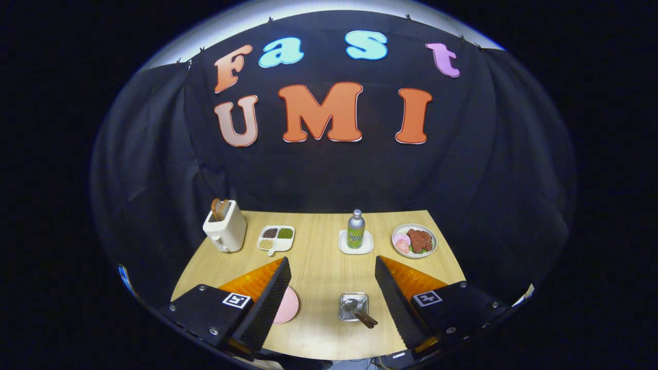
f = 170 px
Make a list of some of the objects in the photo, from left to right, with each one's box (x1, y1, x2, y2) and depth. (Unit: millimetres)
- orange letter: [214, 95, 258, 147], 650 mm
- white divided dish: [257, 225, 295, 256], 623 mm
- pink plate: [273, 286, 299, 324], 382 mm
- orange letter: [279, 82, 363, 142], 618 mm
- white divided dish: [339, 230, 374, 254], 610 mm
- green silver bottle: [347, 209, 365, 249], 537 mm
- orange letter: [395, 88, 432, 144], 567 mm
- brown meat: [407, 229, 432, 253], 570 mm

